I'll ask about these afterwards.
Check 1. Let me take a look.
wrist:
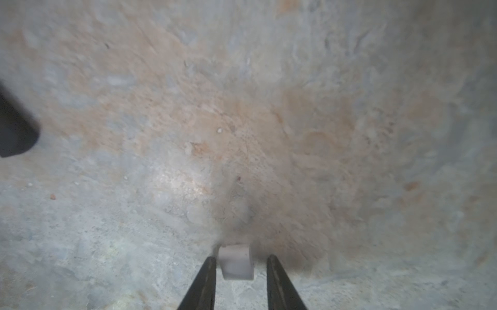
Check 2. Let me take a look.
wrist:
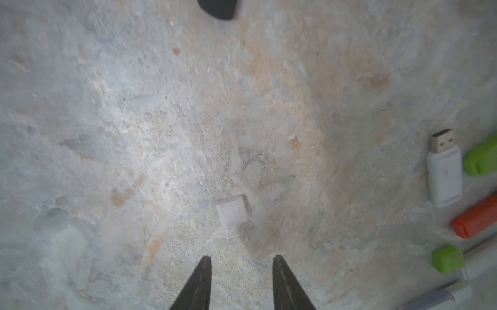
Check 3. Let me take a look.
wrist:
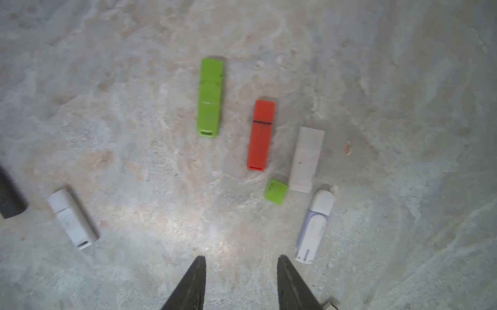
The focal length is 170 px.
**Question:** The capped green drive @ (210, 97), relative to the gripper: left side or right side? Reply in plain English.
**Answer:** For the capped green drive @ (210, 97), it's left.

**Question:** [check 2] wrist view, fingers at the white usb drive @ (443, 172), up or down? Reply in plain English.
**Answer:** Up, in the image.

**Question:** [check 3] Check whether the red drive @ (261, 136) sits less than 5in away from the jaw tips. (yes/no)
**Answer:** yes

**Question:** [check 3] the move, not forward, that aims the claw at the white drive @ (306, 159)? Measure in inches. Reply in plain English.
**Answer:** Adjust 2.2in to the right and 0.9in up.

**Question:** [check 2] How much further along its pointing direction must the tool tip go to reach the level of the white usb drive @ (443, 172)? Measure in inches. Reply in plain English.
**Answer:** About 2.2in along the axis.

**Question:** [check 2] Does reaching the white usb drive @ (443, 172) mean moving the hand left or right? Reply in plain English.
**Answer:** Right, that's it.

